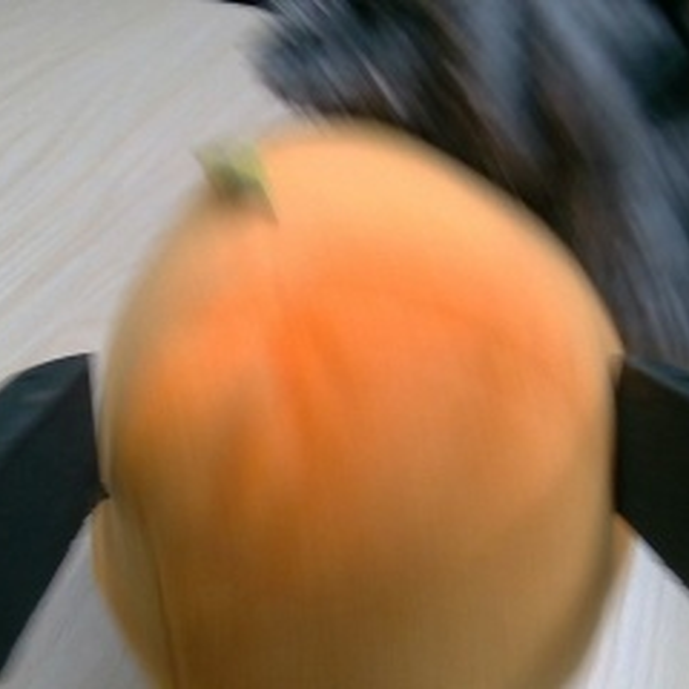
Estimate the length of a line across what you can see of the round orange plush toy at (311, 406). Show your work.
Actual span ~ 7.5 cm
Endpoints: (101, 406), (610, 406)
Span in the image = 610 - 101 = 509 px
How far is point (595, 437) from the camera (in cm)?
9.0
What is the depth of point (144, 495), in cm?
8.7
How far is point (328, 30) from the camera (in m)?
0.11
